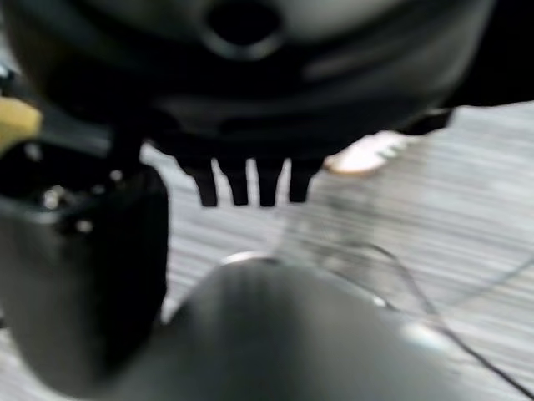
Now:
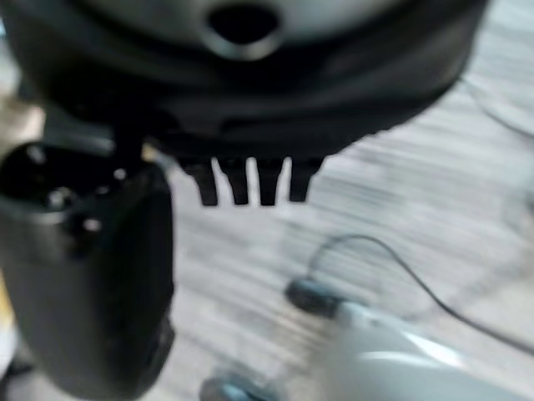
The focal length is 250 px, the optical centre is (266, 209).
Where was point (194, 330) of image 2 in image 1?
hidden
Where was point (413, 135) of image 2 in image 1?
hidden
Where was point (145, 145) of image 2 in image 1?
on the gripper
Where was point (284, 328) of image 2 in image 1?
hidden
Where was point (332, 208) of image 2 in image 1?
hidden
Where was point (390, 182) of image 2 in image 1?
hidden
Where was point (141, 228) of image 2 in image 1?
on the gripper
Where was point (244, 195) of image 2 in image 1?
on the gripper
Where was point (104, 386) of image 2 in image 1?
on the gripper
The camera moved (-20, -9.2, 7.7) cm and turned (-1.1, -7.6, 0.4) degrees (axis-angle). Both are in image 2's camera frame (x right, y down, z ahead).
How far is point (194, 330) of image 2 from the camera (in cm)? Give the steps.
Same point in image 1: hidden, so can't triangulate
Depth by eye ≈ 62.3 cm
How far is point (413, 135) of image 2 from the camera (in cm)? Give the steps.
Same point in image 1: hidden, so can't triangulate
Depth by eye ≈ 54.8 cm
